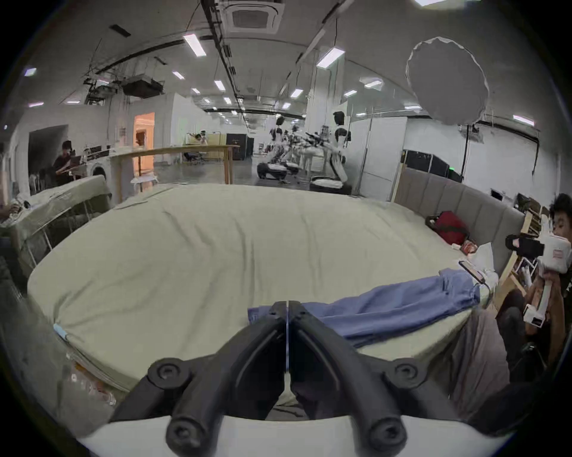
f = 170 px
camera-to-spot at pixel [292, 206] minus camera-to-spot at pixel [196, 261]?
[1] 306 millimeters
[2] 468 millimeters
2
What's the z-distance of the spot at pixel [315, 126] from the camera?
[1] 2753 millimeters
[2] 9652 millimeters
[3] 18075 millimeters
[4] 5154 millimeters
4
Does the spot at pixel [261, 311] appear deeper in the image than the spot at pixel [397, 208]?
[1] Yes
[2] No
2
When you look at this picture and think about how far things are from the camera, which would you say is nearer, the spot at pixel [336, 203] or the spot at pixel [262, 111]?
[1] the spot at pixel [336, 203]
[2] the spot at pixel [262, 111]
1
